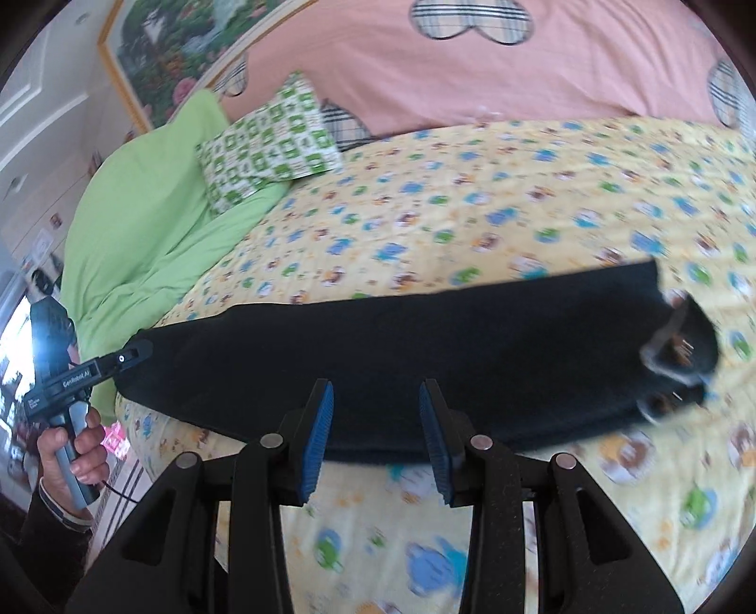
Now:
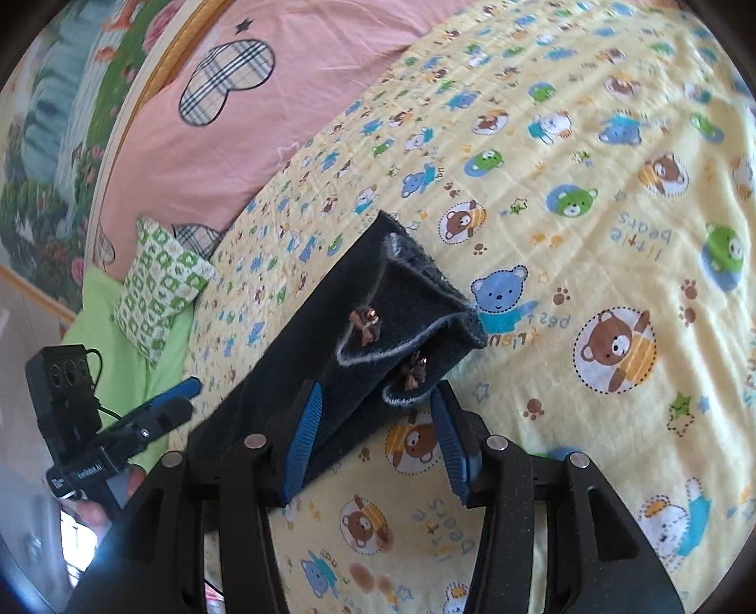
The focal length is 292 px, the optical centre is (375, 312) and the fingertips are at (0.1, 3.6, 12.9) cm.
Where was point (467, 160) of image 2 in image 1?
[688, 261]
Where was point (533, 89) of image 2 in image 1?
[735, 246]
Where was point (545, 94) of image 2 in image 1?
[742, 257]
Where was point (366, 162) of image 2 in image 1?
[592, 187]
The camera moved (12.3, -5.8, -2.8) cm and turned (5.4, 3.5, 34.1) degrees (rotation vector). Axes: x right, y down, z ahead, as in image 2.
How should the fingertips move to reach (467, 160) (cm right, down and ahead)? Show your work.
Match in image 1: (688, 261)
Lens distortion: too large to triangulate
Estimated depth ~ 18.4 cm
Right of the camera ~ 6.6 cm
Down from the camera ~ -11.0 cm
From the fingertips = (right, down, depth) - fingertips = (6.6, -11.0, 18.4) - (0.1, 3.6, 12.9) = (6.5, -14.6, 5.5) cm
Would closing now pinch that exact spot? no
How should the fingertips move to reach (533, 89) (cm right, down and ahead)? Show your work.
Match in image 1: (735, 246)
Lens distortion: too large to triangulate
Estimated depth ~ 15.8 cm
Right of the camera ~ 12.8 cm
Down from the camera ~ -18.1 cm
From the fingertips = (right, down, depth) - fingertips = (12.8, -18.1, 15.8) - (0.1, 3.6, 12.9) = (12.7, -21.7, 2.9) cm
Would closing now pinch that exact spot? no
